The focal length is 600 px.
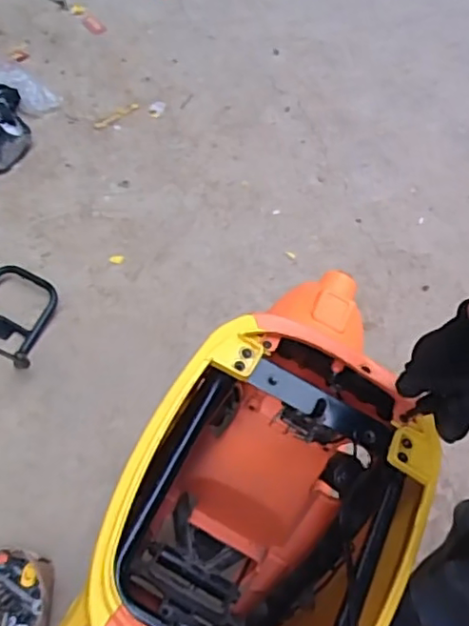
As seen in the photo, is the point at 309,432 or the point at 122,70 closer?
the point at 309,432

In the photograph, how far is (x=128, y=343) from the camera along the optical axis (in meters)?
1.296

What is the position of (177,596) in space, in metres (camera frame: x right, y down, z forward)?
(-0.076, 0.375, 0.793)

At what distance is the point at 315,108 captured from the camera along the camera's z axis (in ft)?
5.649

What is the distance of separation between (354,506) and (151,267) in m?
0.888

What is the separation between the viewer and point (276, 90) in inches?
69.64

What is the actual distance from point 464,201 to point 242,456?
3.722 ft

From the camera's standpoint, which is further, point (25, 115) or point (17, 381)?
point (25, 115)

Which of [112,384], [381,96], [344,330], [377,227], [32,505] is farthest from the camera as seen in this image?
[381,96]

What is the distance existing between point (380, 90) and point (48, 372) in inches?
49.26

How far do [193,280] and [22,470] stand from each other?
0.543 m

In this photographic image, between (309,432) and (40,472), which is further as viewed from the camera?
(40,472)

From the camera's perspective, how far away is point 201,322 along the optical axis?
52.09 inches

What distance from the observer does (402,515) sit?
57.2cm

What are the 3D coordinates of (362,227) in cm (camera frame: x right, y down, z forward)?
(31.8, -21.2, 149.5)

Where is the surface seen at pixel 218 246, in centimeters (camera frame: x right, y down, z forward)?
(-3.9, -16.1, 145.2)

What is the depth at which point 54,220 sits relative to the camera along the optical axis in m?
1.480

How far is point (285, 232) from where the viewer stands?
1480 mm

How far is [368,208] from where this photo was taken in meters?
1.518

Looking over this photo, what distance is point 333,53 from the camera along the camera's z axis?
184.3 centimetres

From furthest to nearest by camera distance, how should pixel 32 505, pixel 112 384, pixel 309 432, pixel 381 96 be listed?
pixel 381 96 > pixel 112 384 > pixel 32 505 > pixel 309 432

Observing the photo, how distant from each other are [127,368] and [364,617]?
2.715ft

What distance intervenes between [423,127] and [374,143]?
0.518 feet
